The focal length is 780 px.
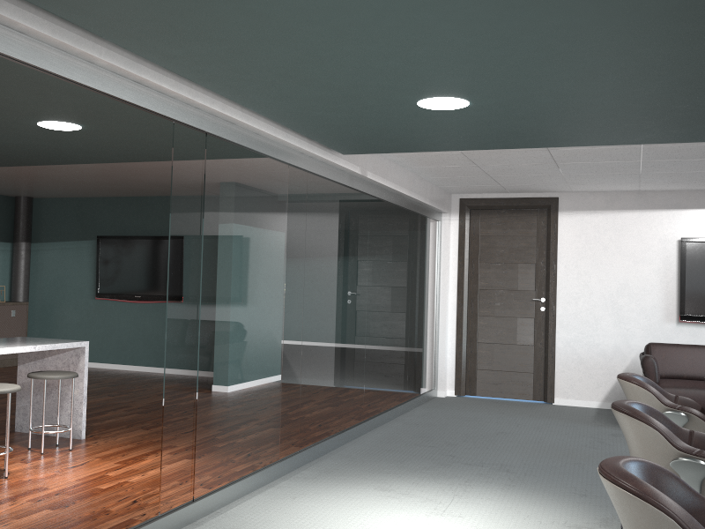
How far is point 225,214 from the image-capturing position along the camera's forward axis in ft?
13.1

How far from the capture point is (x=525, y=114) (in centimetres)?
392

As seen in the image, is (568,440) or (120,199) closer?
(568,440)

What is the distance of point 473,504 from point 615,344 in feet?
14.0

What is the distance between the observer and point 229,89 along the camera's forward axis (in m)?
3.56

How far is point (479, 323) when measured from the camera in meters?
8.46

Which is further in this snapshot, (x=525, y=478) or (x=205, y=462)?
(x=525, y=478)

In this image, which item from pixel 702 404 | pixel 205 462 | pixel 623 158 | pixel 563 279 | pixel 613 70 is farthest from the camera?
pixel 563 279

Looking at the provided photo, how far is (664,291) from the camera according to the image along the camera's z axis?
782 centimetres

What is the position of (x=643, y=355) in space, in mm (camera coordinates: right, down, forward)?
(2505, 785, 6813)

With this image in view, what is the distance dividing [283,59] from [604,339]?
588 cm

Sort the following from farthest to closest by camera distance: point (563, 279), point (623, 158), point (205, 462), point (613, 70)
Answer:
point (563, 279), point (623, 158), point (205, 462), point (613, 70)

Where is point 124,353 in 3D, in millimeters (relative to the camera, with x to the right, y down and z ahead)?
(-2912, 1132, 9910)

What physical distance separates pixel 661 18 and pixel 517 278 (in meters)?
5.94

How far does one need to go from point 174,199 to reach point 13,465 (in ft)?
7.47

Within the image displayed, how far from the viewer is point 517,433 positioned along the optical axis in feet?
21.0

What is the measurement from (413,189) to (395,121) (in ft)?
9.66

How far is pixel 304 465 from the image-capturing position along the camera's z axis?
4989mm

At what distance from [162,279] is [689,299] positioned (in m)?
5.96

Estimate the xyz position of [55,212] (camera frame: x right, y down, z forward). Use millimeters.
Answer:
(-3992, -704, 10369)

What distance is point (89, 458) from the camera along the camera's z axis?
16.2ft

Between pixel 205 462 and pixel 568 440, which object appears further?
pixel 568 440

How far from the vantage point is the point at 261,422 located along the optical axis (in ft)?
14.5
